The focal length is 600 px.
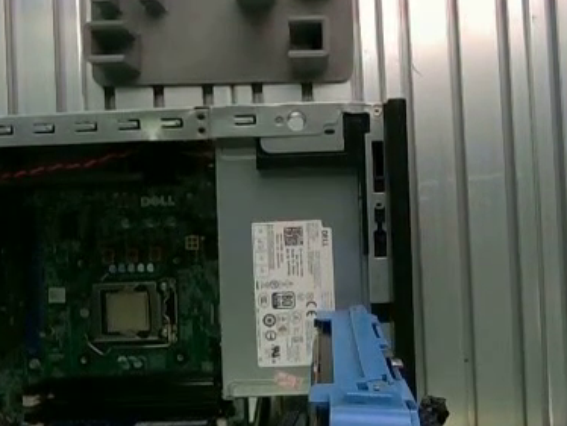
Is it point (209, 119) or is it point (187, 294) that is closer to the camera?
point (209, 119)

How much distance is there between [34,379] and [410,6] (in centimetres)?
41.1

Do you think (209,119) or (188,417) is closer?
(209,119)

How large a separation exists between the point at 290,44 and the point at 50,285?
26.0 cm

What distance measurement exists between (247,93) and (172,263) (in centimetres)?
14.4

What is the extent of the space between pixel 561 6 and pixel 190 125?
329 mm

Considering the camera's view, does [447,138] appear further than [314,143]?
Yes

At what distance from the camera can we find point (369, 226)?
0.31 metres

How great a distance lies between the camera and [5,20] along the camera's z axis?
0.49 metres

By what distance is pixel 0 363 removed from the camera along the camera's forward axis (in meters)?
0.43

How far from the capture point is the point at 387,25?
468mm

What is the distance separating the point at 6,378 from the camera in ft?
1.56

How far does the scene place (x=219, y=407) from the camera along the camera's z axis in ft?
1.49

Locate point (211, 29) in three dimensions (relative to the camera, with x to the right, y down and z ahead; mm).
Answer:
(-56, -144, 473)

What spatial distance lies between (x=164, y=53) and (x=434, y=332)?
1.004 feet

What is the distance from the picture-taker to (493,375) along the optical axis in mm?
467

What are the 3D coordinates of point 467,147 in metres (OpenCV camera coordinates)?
(0.146, -0.052, 0.465)

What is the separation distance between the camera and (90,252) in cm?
46.9

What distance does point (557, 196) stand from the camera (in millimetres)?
461

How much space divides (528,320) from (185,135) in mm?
313

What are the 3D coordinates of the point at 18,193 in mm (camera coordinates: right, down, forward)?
(-195, -15, 456)
